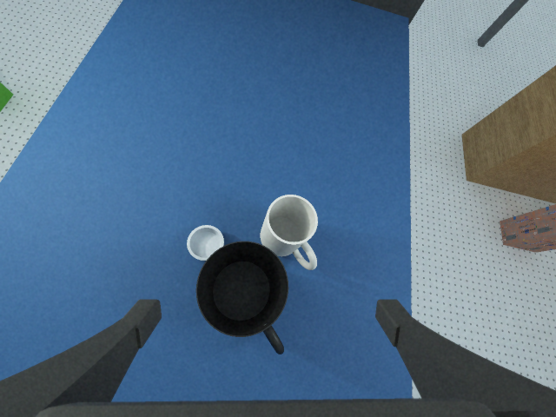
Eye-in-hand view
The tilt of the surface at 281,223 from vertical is 90 degrees.
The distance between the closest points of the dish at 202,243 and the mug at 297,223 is 0.058 m.
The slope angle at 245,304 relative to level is 0 degrees.
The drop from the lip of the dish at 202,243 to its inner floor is 0.015 m.
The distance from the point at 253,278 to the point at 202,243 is 0.094 m.
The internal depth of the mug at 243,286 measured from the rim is 0.113 m.
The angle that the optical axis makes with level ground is 68 degrees.
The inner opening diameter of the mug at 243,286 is 0.096 m.
